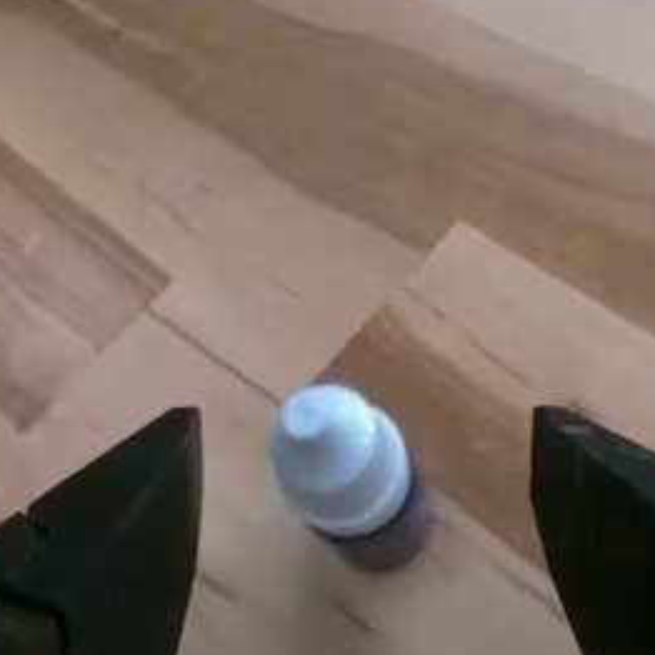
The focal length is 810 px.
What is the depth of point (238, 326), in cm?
15.9
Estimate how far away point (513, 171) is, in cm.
16.0
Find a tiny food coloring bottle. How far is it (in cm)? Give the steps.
Location: (343, 471)
Opposite edges: (306, 523), (399, 430)
Size in the image = sqrt((399 - 306)**2 + (523 - 430)**2) = 132 px
Real size ~ 1.7 cm
Depth = focal length * real size / size in the image = 810 * 1.7 / 132 = 10.4 cm
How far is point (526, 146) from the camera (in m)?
0.16
